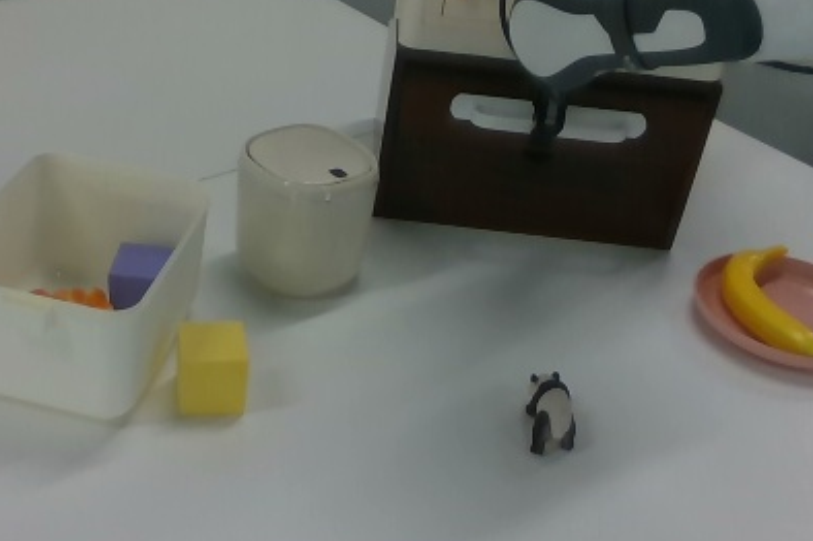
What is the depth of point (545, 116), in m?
1.22
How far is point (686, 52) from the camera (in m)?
0.89
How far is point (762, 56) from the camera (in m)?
0.86
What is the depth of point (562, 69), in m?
1.01
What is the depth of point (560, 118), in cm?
122.1
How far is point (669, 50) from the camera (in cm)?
90.1
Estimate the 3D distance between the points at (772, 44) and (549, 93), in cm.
38.3
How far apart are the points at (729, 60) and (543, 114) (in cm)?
35.8
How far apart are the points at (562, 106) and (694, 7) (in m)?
0.40
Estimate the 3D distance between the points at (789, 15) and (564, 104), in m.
0.44
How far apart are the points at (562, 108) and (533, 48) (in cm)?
26.5
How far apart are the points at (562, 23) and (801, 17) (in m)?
0.20
